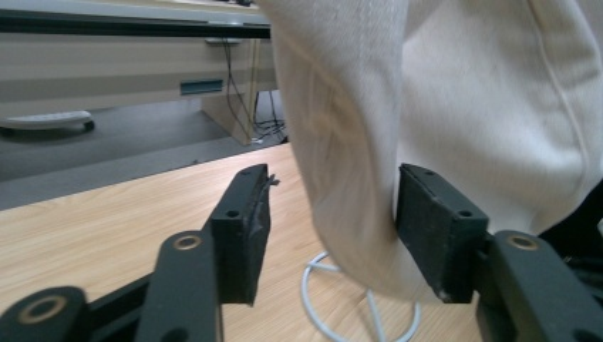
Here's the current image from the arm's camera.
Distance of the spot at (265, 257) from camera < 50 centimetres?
yes
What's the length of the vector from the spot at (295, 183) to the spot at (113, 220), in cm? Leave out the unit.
26.9
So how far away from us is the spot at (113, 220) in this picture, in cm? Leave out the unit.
39.2
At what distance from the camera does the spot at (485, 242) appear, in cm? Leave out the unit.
7.2
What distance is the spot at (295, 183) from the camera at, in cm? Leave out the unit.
52.5
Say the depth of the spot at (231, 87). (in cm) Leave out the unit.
156.9
